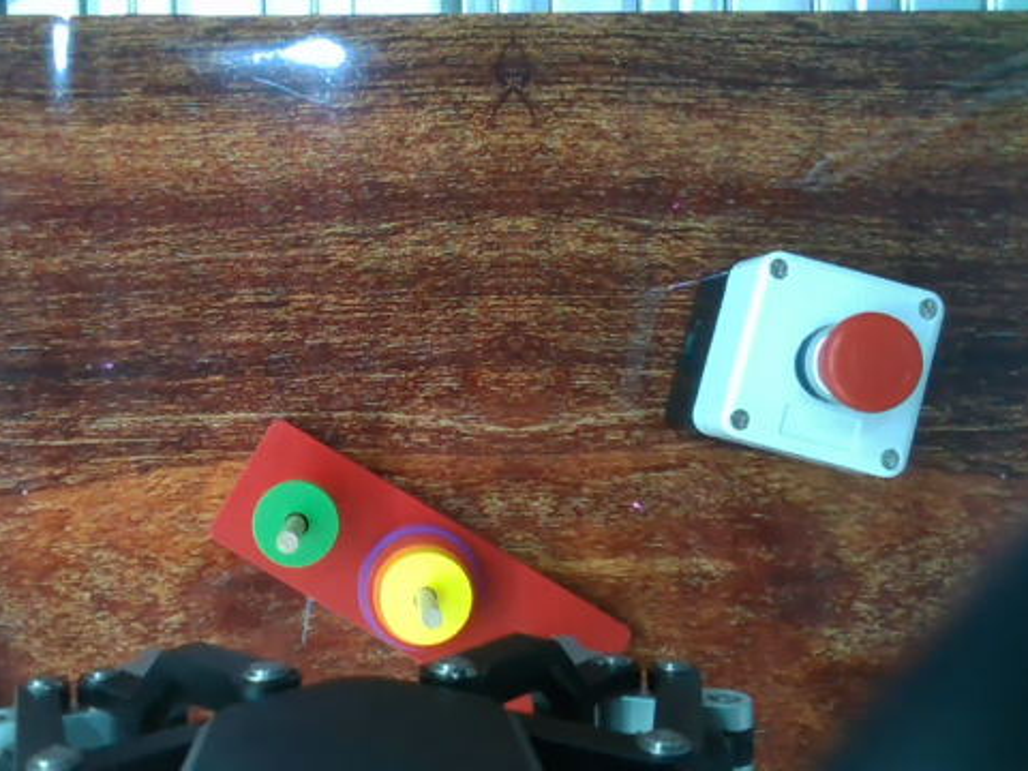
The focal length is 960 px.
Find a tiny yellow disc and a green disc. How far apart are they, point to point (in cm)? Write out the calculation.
Tiny yellow disc: at (420, 570), depth ~ 37.6 cm
Green disc: at (296, 500), depth ~ 37.4 cm
Difference across the image ~ 5.6 cm
Depth difference = 37.6 - 37.4 = 0.2 cm
Total distance = sqrt(difference across the image**2 + depth difference**2) = sqrt(5.6**2 + 0.2**2) = 5.6 cm
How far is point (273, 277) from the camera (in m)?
0.42
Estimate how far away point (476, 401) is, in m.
0.42
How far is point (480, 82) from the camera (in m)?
0.42
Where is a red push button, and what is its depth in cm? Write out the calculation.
Location: (872, 352)
Edge pixels: (819, 363), (921, 363)
Size in pixels = 921 - 819 = 102 px
Physical size ~ 3.4 cm
Depth = focal length * physical size / size in pixels = 960 * 3.4 / 102 = 32.0 cm
